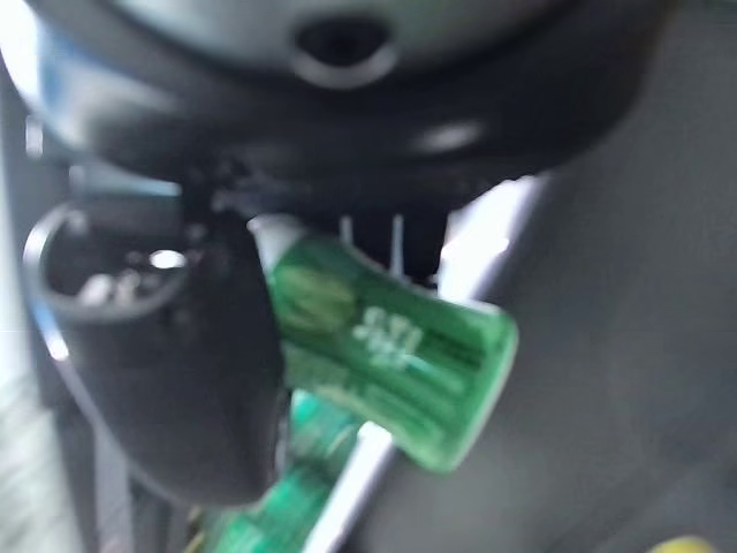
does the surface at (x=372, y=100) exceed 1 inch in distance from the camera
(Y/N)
Y
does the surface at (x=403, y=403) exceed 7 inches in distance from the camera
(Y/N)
N
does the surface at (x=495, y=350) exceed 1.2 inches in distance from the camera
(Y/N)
Y
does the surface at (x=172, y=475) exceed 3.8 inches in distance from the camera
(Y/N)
N
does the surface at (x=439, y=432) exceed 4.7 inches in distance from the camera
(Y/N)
N
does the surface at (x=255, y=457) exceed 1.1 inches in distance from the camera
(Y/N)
Y
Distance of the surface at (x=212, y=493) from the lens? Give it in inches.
Somewhere near 2.7 inches.
